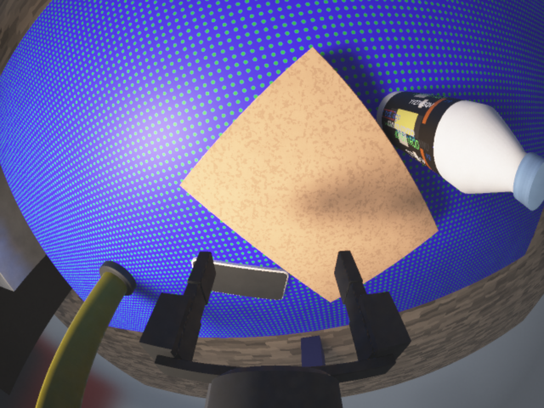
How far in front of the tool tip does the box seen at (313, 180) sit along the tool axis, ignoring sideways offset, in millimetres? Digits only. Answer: 77
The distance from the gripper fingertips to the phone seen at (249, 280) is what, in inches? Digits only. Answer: 8.3
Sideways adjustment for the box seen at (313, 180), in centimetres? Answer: 3.6 right
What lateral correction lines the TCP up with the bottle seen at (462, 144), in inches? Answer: 4.6 right
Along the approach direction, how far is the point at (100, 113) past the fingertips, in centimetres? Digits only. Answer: 13.8
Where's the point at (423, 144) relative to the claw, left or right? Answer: right
